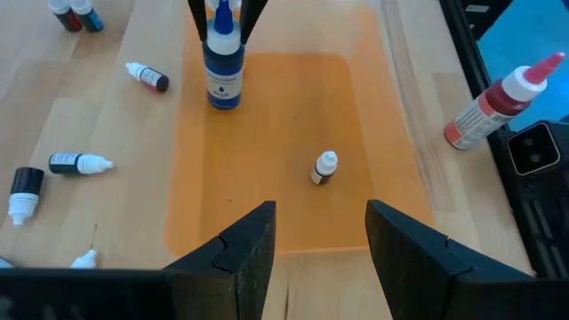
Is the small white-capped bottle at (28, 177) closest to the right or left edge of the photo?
left
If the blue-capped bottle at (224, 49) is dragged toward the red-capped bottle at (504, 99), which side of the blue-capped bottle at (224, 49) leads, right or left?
right
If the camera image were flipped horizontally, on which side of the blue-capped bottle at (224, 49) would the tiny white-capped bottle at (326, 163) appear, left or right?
left
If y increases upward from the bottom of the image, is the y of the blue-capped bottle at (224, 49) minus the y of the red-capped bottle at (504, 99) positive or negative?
positive
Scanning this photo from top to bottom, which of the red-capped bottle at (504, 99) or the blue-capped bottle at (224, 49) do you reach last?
the red-capped bottle
